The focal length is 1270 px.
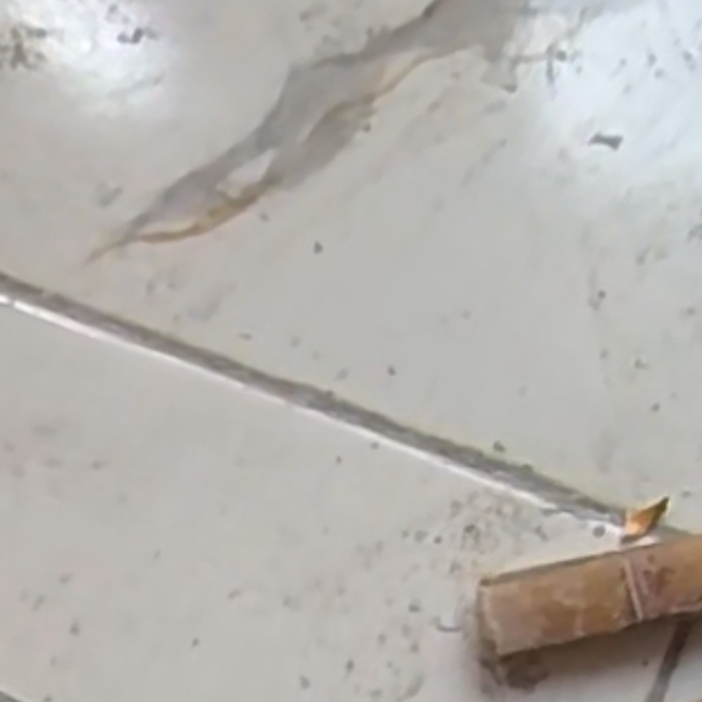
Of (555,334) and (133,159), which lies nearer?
(555,334)

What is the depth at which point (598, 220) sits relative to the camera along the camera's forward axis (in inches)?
17.27

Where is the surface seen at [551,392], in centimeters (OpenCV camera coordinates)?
(6.6, 1.3, 41.8)

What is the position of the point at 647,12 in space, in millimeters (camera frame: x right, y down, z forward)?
(109, -124, 475)

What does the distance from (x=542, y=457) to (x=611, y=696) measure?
0.268 feet

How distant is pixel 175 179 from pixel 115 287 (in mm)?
48

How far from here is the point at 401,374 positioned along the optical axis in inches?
16.96

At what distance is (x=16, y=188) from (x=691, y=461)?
0.26 metres

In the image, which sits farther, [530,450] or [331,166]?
[331,166]

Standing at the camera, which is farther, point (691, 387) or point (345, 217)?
point (345, 217)

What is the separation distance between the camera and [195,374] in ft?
1.46

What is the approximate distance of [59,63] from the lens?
0.52 m

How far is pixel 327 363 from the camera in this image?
0.43 metres

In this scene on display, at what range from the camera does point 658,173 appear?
1.454 feet

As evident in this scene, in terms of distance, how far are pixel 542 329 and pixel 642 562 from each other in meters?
0.10

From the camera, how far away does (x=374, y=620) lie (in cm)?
38.9

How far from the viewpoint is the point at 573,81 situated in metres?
0.47

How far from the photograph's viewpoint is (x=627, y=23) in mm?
474

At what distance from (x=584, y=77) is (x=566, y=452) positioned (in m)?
0.15

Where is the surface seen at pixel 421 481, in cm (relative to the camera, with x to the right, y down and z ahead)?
(2.3, 4.2, 41.0)

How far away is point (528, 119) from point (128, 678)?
23.8 centimetres
